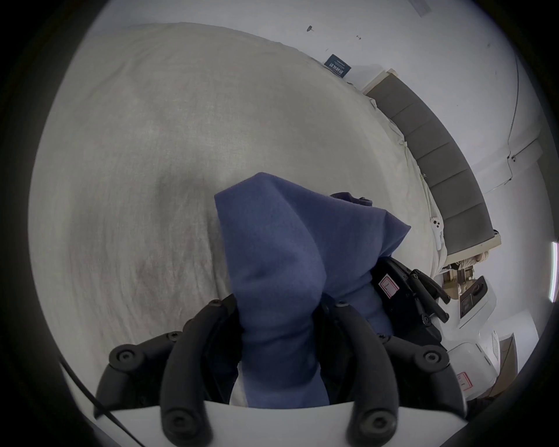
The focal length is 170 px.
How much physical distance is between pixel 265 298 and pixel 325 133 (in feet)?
0.802

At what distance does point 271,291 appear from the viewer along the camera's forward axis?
0.086 metres

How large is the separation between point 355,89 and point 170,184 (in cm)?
111.0

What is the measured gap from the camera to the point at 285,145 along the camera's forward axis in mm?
166

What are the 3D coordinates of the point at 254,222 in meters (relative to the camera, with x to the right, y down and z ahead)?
(-0.014, -0.001, 0.094)

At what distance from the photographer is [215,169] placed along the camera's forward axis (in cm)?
11.5

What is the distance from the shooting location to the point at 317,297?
0.091 meters

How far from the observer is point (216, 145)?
0.122m

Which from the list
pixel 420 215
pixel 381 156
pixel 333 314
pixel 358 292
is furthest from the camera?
pixel 420 215

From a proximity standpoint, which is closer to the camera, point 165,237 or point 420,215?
point 165,237

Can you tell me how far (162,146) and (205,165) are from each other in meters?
0.040

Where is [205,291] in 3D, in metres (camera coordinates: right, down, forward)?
(-0.045, 0.041, 0.088)

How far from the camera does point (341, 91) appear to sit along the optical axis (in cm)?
42.4

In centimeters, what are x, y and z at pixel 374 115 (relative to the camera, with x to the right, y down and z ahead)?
(41.9, -48.2, 54.8)

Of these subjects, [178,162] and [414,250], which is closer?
[178,162]

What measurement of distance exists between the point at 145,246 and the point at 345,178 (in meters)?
0.232

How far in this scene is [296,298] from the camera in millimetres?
86

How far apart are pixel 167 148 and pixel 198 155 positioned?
0.087 ft

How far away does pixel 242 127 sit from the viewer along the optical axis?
5.64 inches

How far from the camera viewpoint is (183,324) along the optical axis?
2.92 inches

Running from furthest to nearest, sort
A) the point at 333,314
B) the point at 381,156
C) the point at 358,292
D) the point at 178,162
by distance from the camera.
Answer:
the point at 381,156 → the point at 358,292 → the point at 178,162 → the point at 333,314

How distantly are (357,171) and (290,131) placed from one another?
0.429 feet

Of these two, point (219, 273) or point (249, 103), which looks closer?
point (219, 273)
